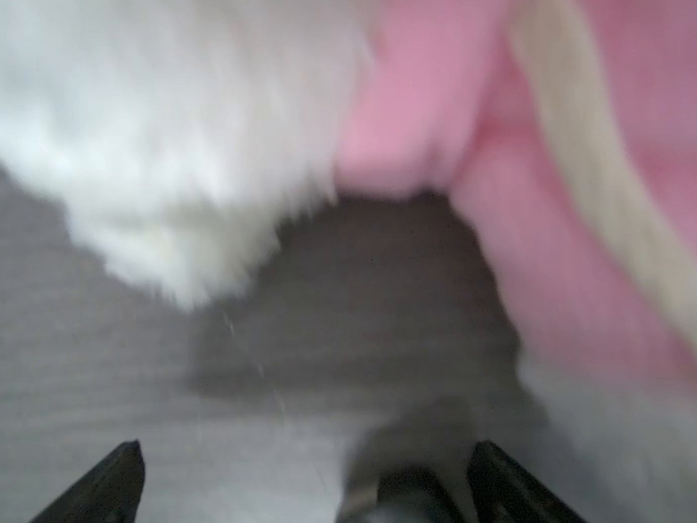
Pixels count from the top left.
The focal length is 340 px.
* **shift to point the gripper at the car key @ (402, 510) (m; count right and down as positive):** (0.022, 0.007)
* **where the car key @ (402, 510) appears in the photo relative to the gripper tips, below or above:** below
